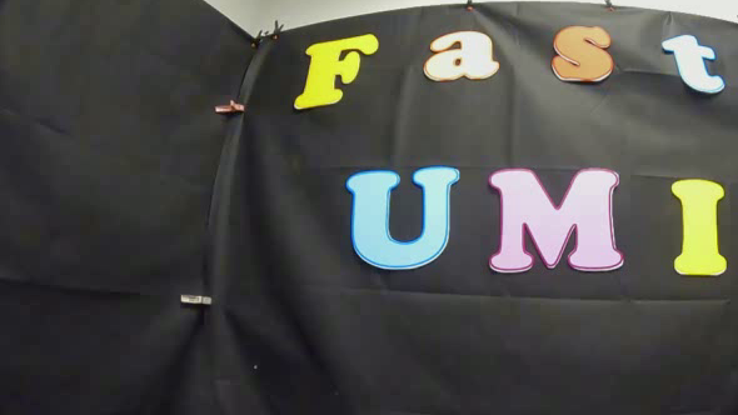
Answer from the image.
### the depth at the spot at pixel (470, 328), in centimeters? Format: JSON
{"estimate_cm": 98.4}

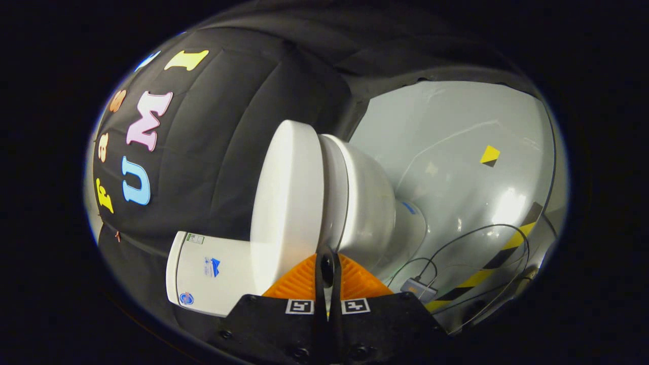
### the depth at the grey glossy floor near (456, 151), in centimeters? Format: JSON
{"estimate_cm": 35.7}

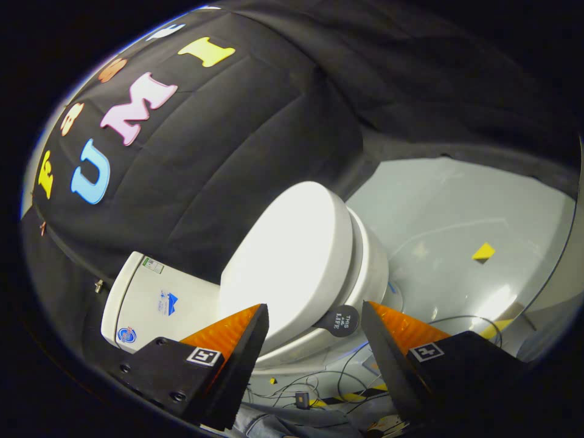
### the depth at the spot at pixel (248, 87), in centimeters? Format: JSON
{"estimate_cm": 64.5}

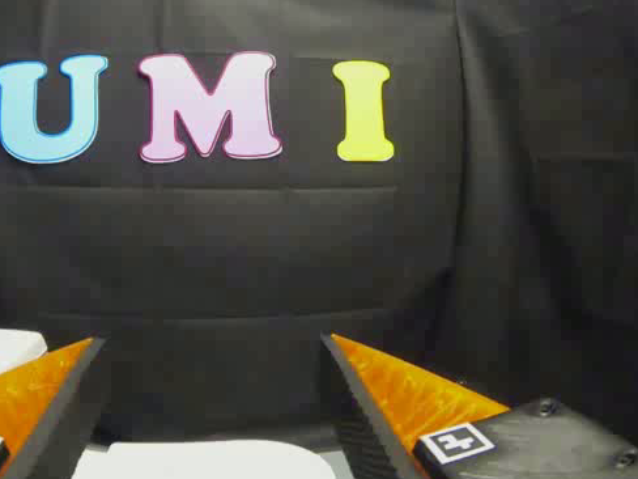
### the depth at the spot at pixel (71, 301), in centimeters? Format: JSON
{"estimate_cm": 95.7}

